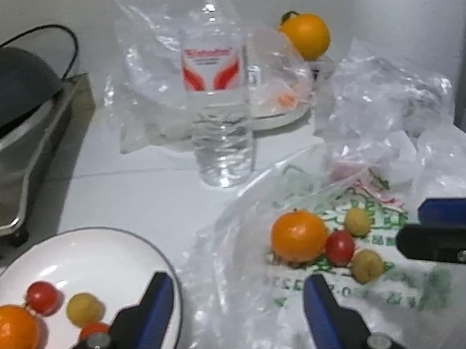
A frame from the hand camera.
In image coordinates, is the white dish near (109, 263) located right or left of the red tomato near (340, 249)?
Left
Is the orange near (299, 233) under 0.098 m across? Write 1 for yes and 0 for no.
1
In the camera view, which way is the white dish near (109, 263) from the small yellow fruit near (357, 219): left or right?
Left
